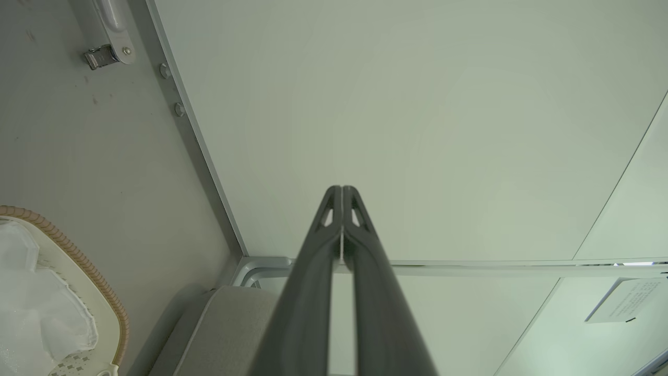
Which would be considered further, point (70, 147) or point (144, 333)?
point (144, 333)

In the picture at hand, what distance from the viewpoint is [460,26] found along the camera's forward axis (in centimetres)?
49.2

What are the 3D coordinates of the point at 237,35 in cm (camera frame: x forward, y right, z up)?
(54.4, -21.1, 31.3)

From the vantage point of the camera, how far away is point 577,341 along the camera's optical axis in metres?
1.031

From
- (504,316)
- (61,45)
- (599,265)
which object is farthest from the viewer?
(504,316)

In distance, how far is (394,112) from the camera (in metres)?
0.602

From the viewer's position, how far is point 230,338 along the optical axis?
592mm

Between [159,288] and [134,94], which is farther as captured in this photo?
[159,288]

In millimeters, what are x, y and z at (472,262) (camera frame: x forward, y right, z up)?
(856, 471, -286)

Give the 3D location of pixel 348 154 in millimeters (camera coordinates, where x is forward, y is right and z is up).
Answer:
(674, 38, 67)

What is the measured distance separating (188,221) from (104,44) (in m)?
0.469

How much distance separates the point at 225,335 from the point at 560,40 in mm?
975

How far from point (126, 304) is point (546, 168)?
1033 millimetres

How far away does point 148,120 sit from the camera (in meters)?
0.599

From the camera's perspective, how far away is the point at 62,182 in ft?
1.346

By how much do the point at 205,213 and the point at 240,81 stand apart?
1.465ft

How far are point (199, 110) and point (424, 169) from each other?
606mm

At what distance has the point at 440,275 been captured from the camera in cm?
88.7

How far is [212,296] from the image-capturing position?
71.4cm

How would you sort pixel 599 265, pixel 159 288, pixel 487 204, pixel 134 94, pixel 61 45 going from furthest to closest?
pixel 599 265 → pixel 487 204 → pixel 159 288 → pixel 134 94 → pixel 61 45

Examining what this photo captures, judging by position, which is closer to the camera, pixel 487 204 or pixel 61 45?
pixel 61 45

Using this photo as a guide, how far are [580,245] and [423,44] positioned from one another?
807mm

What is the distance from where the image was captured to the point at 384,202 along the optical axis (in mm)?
749
